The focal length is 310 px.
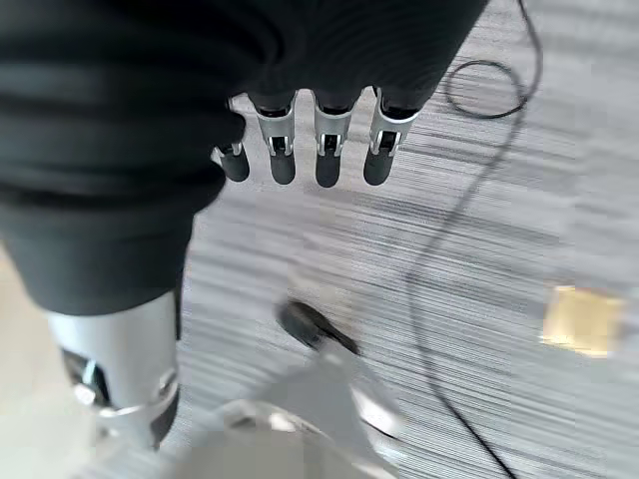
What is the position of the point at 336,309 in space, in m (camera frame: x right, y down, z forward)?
(0.062, 0.105, 0.595)

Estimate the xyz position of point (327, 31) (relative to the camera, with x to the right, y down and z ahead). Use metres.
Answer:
(0.005, -0.044, 0.062)

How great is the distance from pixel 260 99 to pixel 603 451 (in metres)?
0.777

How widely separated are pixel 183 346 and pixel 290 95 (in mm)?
631

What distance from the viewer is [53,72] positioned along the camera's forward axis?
0.128ft

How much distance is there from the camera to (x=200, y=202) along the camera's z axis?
0.064 m

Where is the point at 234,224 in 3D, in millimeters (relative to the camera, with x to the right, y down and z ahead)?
(-139, -60, 621)

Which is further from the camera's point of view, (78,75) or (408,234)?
(408,234)

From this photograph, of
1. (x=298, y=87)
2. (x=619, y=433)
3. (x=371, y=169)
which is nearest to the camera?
(x=298, y=87)

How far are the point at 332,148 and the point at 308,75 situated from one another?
0.334 ft

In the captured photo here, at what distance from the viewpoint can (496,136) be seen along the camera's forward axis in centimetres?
55.0

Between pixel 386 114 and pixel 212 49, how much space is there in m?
0.094

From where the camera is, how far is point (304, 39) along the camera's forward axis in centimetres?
6.2

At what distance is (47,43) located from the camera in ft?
0.121

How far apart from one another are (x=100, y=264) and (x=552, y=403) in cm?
71.7

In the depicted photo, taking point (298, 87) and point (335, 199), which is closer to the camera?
point (298, 87)

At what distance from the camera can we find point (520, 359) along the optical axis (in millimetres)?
548

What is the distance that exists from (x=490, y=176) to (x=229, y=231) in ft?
1.602

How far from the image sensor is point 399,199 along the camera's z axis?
1.889 feet

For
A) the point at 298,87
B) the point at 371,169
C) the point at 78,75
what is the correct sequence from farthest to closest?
the point at 371,169 → the point at 298,87 → the point at 78,75

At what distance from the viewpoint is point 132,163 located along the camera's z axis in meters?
0.049

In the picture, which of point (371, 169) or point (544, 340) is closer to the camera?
point (371, 169)

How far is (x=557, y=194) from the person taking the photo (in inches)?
21.15
